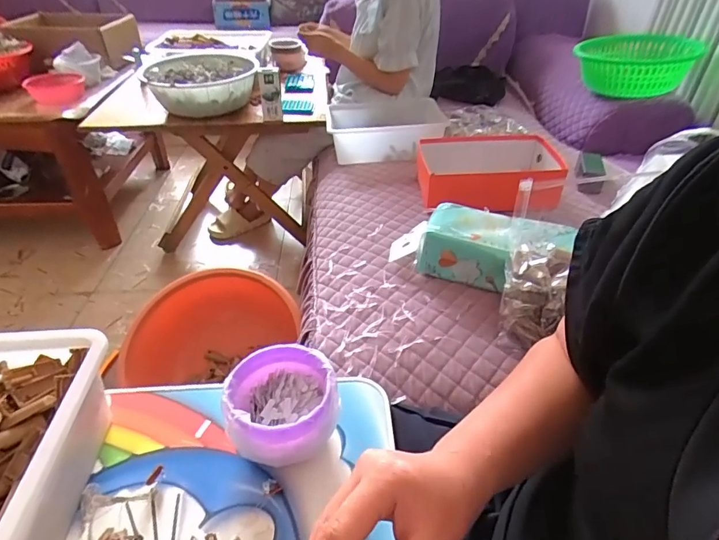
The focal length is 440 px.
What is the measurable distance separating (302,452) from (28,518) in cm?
23.3

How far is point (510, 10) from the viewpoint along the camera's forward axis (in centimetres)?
201.5

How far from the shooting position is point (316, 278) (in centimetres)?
85.9

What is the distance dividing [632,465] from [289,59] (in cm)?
162.8

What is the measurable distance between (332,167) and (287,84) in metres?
0.380

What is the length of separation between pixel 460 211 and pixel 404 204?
219 millimetres

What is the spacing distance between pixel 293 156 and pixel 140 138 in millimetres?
905

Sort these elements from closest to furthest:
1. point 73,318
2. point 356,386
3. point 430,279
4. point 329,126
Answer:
1. point 356,386
2. point 430,279
3. point 329,126
4. point 73,318

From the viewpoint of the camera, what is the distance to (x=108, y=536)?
0.416 m

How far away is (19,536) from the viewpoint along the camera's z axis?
35.6 centimetres

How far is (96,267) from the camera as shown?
60.80 inches

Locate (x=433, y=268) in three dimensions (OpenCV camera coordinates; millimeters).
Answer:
(134, -3, 801)

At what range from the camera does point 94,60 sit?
1518 mm

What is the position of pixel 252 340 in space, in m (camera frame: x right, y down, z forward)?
(-0.234, 0.154, 0.965)

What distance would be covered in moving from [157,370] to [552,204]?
3.086ft

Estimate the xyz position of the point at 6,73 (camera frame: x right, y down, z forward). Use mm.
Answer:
(-1122, -622, 1396)

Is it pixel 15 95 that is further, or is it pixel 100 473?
pixel 15 95

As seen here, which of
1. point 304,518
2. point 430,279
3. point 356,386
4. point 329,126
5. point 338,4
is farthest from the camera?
point 338,4

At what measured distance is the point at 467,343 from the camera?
0.693 meters

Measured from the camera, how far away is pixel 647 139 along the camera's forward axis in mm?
1414

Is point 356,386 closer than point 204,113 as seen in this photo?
Yes

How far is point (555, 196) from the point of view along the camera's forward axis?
0.980 metres
